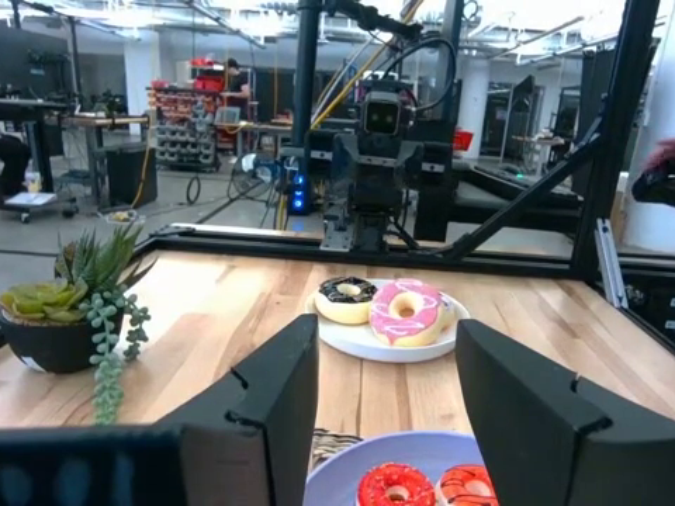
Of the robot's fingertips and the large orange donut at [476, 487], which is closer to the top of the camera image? The robot's fingertips are closer to the top edge than the large orange donut at [476, 487].
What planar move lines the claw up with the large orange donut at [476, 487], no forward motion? Shift it 66 millimetres right and 173 millimetres down.
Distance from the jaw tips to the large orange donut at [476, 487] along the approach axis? Approx. 120 millimetres.
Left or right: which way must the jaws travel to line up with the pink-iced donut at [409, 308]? Right.
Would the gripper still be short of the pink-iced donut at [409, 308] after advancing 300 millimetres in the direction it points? yes
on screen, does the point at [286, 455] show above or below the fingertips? The point at [286, 455] appears below the fingertips in the image.
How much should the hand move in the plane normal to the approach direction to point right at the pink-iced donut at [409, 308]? It's 56 millimetres right and 184 millimetres down in the gripper's frame.
